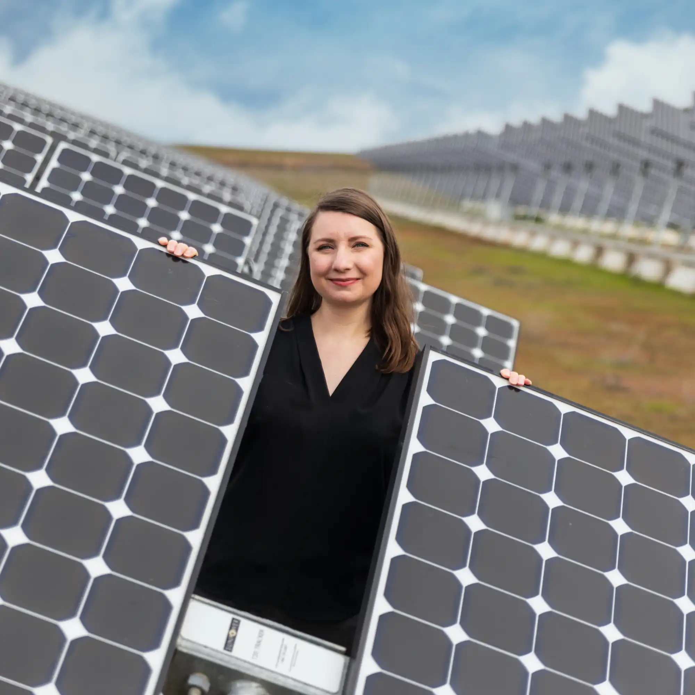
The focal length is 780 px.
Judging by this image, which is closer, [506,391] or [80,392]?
[80,392]

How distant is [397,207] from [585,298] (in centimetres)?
4859

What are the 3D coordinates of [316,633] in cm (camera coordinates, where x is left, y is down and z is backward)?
(14, 128, -352)

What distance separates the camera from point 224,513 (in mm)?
3590

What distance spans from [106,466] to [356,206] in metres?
1.59

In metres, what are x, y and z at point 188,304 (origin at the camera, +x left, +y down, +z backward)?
(0.62, -0.17, -3.05)

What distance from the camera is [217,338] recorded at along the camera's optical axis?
3.01 metres

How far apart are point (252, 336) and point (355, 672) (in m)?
1.27

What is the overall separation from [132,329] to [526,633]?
1818 mm

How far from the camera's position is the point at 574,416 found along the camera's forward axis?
10.8 feet

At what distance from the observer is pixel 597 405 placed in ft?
43.9

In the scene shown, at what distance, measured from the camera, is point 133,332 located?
115 inches

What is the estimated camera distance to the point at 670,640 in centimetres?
299

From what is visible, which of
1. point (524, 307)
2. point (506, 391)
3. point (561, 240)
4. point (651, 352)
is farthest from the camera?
point (561, 240)

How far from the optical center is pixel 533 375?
585 inches

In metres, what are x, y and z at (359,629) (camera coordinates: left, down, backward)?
(-0.04, 0.95, -2.63)

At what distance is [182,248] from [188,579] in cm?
130

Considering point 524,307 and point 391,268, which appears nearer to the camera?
point 391,268

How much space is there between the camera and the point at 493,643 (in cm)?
278

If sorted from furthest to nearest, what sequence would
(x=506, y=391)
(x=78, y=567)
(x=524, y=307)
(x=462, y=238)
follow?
(x=462, y=238) > (x=524, y=307) > (x=506, y=391) > (x=78, y=567)

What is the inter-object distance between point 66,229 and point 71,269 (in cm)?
17

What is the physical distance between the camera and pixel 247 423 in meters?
3.48
